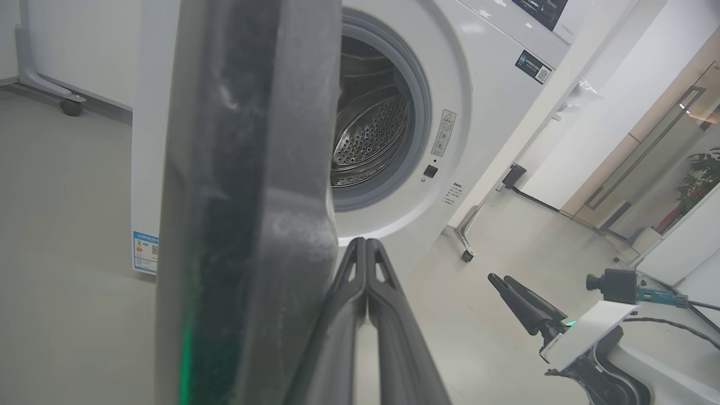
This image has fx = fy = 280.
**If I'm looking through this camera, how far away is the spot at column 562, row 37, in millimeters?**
446 millimeters

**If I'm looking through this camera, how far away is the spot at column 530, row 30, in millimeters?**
432 millimeters

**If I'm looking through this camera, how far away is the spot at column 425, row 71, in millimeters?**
415 millimeters

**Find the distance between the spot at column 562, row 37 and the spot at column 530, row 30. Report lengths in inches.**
2.6 inches

